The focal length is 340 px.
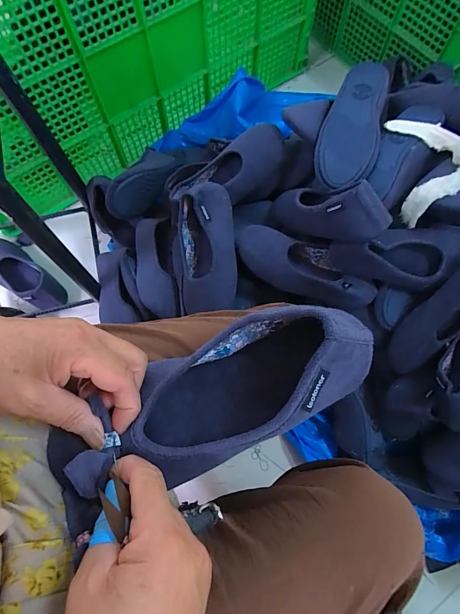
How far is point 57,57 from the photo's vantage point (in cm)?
68.6

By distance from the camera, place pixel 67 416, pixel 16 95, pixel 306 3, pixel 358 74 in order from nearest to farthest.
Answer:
pixel 67 416 → pixel 16 95 → pixel 358 74 → pixel 306 3

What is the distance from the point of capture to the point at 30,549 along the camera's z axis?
20.2 centimetres

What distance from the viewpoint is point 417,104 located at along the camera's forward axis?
2.101ft

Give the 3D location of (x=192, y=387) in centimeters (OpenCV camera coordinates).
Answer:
(-3.1, 6.8, 27.6)

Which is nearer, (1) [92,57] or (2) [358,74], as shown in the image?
(2) [358,74]

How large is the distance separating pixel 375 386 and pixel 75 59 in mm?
862

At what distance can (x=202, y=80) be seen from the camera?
0.937m

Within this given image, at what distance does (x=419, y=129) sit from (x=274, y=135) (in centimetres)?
24.0

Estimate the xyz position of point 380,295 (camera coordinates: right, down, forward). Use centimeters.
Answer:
(26.2, -1.6, 60.0)

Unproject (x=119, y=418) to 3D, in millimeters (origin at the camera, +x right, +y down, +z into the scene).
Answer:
(-78, 80, 236)

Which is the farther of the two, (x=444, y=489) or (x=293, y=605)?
(x=444, y=489)

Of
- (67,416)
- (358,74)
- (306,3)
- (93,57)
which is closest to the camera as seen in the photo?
(67,416)

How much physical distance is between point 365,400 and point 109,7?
89.0 centimetres

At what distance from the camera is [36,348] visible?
0.205m

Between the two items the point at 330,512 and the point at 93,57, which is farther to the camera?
the point at 93,57

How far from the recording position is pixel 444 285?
1.815 ft

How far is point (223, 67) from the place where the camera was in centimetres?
94.1

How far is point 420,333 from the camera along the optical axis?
22.86 inches

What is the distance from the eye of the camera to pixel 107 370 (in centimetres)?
22.0

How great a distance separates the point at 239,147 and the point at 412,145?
11.61 inches

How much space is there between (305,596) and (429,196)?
21.37 inches

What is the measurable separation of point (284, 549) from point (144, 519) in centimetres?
13.6
